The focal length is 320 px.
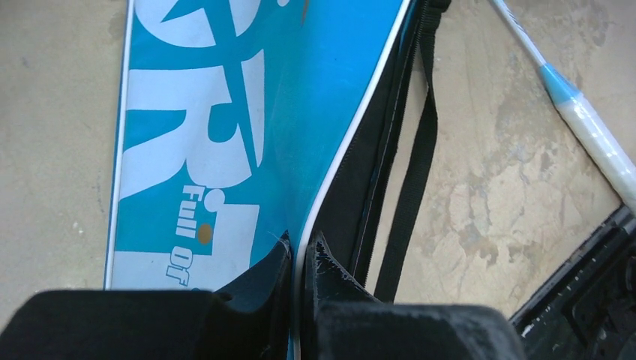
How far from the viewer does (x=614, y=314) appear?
0.316 m

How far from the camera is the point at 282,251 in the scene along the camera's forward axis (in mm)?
113

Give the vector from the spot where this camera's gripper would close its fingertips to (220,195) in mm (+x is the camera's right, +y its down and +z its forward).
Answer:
(-63, -17, 73)

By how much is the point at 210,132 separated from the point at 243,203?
5.6cm

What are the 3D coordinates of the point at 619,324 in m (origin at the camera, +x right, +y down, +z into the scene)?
(0.294, 0.140, 0.317)

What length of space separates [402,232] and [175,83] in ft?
0.686

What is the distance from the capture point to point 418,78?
0.295m

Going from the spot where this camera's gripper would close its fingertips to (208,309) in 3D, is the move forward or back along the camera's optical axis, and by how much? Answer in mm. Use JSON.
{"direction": "back", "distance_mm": 114}

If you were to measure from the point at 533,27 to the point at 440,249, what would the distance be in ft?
0.884

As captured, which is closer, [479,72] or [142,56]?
[142,56]

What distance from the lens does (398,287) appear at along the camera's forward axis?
0.875 ft

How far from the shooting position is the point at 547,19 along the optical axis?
0.356 metres

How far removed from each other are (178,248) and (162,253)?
0.010m

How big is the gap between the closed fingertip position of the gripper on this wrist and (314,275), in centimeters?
5.7

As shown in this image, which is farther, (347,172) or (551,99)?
(551,99)

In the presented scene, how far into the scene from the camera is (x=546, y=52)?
350 millimetres

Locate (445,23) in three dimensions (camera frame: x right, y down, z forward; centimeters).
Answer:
(11.9, -15.5, 31.1)

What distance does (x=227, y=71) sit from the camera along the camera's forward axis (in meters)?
0.233

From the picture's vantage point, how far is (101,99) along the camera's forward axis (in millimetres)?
213

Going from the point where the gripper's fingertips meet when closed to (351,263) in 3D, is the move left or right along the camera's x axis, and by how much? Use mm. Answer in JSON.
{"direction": "right", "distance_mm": 30}

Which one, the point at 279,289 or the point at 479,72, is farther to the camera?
the point at 479,72

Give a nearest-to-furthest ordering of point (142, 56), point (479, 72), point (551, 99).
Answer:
point (142, 56)
point (479, 72)
point (551, 99)

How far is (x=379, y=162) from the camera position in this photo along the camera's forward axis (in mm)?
272

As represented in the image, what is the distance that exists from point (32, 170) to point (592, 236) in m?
0.495

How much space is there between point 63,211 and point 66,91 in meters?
0.078

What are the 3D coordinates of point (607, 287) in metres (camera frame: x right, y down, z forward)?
(0.288, 0.106, 0.323)

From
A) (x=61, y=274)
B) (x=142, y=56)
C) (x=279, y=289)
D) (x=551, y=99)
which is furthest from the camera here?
(x=551, y=99)
